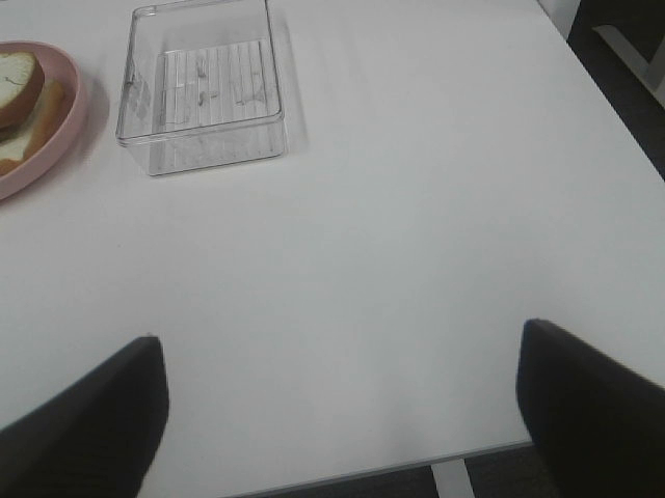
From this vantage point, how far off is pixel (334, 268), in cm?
38.3

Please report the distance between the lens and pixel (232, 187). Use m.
0.436

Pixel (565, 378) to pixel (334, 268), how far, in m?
0.288

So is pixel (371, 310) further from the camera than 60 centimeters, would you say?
nope

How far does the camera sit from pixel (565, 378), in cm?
9.8

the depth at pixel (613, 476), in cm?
8.5

